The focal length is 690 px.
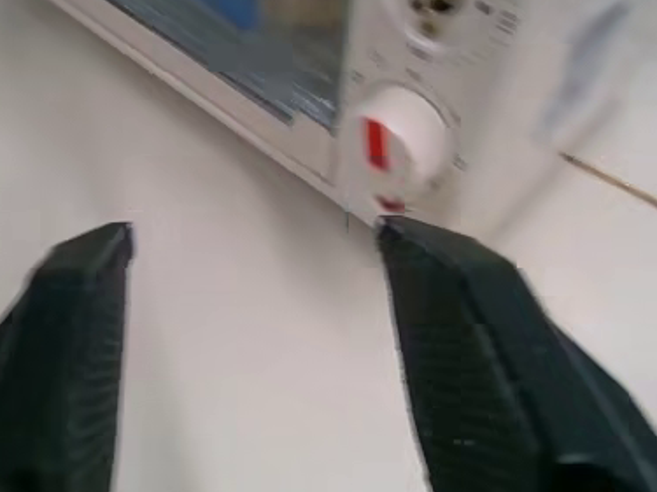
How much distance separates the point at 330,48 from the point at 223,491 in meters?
0.154

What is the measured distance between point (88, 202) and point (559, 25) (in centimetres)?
21.5

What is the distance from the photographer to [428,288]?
0.271 feet

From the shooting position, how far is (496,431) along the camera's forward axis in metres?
0.067

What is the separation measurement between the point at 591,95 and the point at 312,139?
0.112 m

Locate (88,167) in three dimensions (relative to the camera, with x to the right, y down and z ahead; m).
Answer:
(-0.118, -0.039, 0.328)

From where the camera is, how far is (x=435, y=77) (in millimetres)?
213

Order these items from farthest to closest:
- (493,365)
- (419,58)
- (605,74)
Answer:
1. (605,74)
2. (419,58)
3. (493,365)

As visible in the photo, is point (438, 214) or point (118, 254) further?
point (438, 214)

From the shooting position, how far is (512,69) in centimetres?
19.6

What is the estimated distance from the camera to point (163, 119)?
34.9cm

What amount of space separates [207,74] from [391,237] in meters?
0.229

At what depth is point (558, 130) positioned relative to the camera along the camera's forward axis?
0.278 m

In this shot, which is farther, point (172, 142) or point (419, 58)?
point (172, 142)

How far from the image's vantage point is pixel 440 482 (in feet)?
0.265

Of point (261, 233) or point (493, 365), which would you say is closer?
point (493, 365)

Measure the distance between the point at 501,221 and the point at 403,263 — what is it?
0.712ft

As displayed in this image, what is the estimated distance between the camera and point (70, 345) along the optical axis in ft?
0.214

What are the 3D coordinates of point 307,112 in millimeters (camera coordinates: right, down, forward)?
(-8, -52, 270)

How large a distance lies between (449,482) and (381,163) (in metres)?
0.164

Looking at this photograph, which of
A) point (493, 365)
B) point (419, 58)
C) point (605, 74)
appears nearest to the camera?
point (493, 365)

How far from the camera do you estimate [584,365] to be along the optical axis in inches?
2.69

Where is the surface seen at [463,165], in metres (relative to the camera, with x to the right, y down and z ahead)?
(0.042, -0.026, 0.228)
